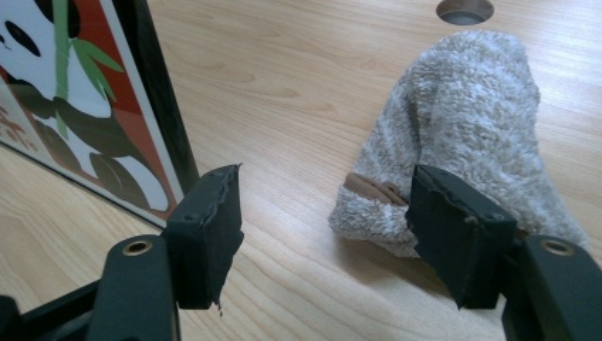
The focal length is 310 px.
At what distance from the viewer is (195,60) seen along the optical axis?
1.050 ft

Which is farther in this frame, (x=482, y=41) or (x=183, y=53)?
(x=183, y=53)

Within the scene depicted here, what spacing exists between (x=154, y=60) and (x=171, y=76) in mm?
203

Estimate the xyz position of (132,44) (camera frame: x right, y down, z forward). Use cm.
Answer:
(-6.8, -5.1, 12.5)

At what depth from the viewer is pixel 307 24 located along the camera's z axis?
12.51 inches

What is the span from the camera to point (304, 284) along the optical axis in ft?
0.592

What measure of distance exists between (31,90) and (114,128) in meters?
0.073

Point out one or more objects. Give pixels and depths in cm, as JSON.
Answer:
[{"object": "cloth", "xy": [469, 112], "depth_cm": 13.7}]

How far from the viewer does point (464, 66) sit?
0.149m

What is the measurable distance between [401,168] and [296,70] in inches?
5.96

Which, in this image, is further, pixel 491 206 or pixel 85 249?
pixel 85 249

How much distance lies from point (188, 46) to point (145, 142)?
0.706ft

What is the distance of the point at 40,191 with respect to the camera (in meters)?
0.260

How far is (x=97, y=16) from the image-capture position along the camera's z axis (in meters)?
0.125

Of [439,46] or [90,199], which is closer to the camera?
[439,46]

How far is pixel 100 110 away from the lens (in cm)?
16.6

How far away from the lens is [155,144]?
0.160 m

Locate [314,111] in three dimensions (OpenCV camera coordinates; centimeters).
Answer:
(1.2, -4.8, 25.2)
